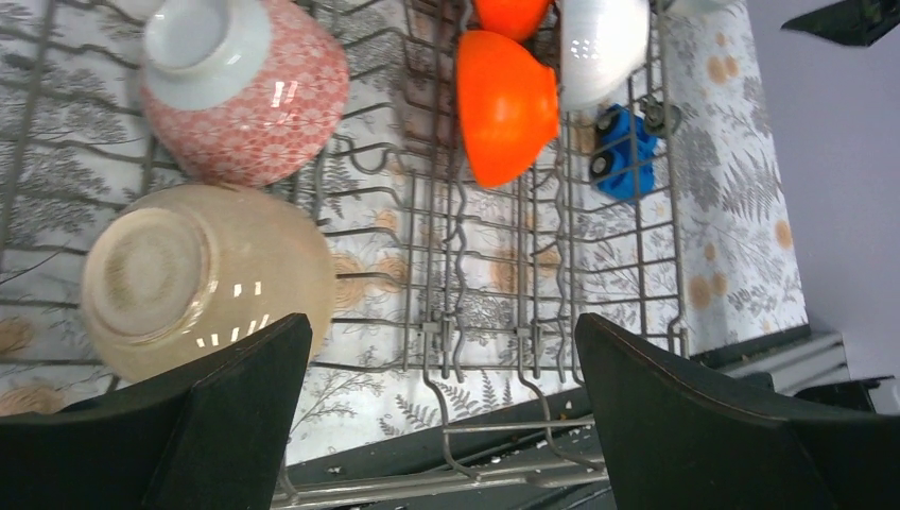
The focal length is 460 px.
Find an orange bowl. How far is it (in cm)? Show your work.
Position in the image: (504, 82)
Opposite edges: (502, 36), (513, 179)
Size in the image = √((513 − 502)² + (179 − 36)²) = 143 px
Actual size ≈ 9.6 cm
Depth = focal length × actual size ÷ size in the image = 460 × 9.6 ÷ 143 = 30.9 cm
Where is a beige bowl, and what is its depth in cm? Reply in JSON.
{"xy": [207, 262], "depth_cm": 18.5}
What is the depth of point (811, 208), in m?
0.67
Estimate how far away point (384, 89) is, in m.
0.35
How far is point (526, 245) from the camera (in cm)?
40.0
